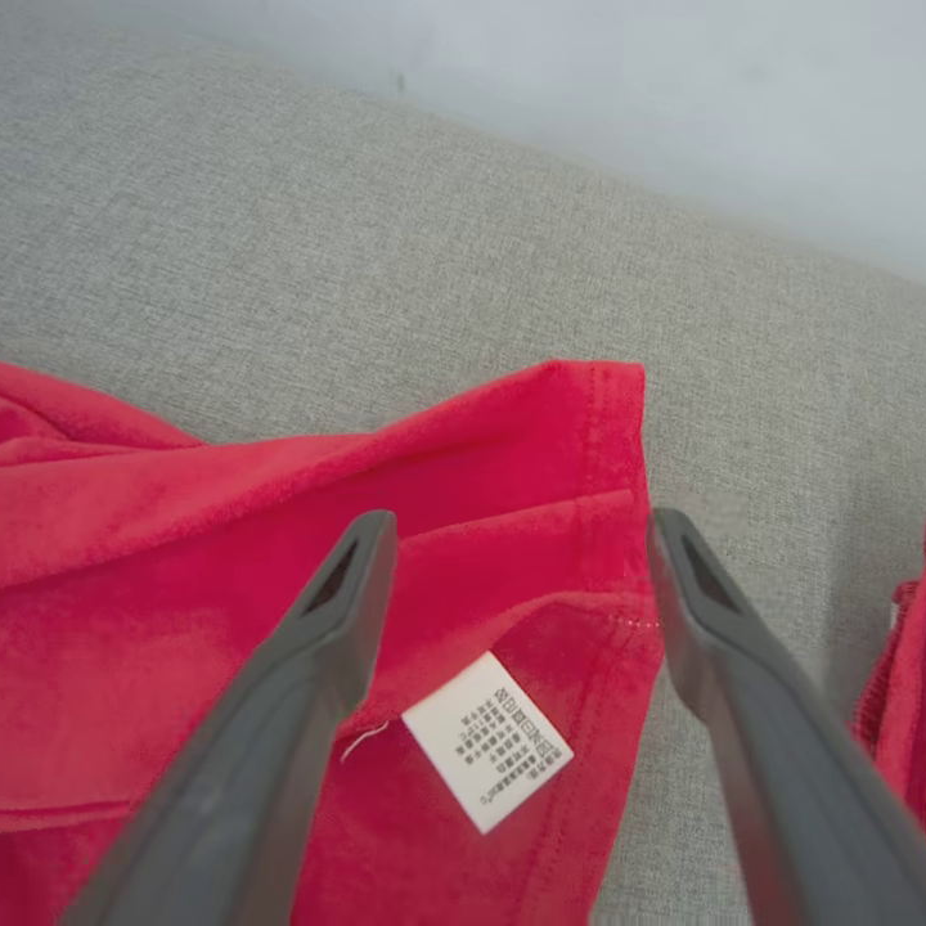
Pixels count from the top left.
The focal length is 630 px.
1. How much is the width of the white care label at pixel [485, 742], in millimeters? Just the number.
24
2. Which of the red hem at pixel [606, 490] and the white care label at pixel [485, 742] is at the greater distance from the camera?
red hem
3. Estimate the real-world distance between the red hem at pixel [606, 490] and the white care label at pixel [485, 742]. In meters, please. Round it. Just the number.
0.08
